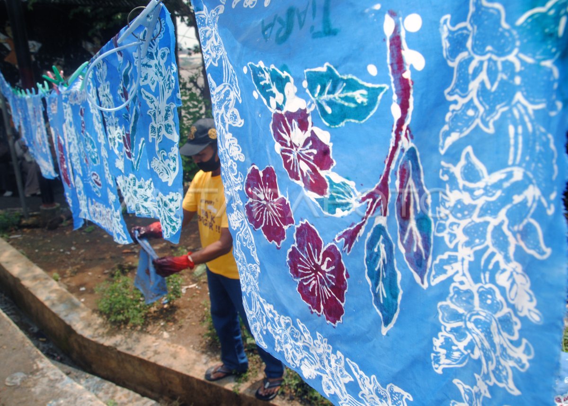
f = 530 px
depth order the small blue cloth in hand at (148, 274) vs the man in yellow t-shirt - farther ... The small blue cloth in hand
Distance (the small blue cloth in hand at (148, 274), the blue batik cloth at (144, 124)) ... 4.1 ft
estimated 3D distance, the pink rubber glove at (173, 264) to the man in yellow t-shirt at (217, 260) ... 0.9 ft
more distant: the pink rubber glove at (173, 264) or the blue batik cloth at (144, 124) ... The pink rubber glove
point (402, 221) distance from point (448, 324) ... 1.1 ft
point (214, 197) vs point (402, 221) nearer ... Point (402, 221)
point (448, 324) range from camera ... 5.3 ft
